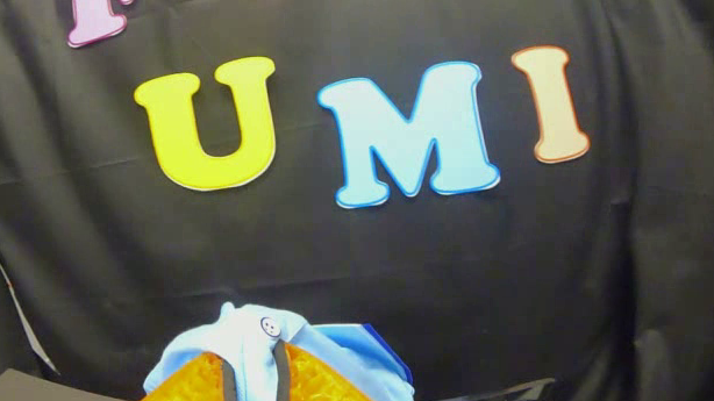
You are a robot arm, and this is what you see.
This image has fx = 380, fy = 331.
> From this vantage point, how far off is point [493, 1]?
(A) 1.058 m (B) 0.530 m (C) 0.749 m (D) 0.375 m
(C) 0.749 m
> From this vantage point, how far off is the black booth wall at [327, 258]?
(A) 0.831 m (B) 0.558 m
(A) 0.831 m
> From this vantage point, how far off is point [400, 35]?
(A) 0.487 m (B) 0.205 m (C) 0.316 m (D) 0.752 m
(D) 0.752 m
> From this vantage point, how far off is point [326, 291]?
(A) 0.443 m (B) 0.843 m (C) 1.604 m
(B) 0.843 m
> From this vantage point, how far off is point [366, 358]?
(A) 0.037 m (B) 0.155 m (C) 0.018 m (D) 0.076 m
(B) 0.155 m
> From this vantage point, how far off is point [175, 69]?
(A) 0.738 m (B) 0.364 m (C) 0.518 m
(A) 0.738 m
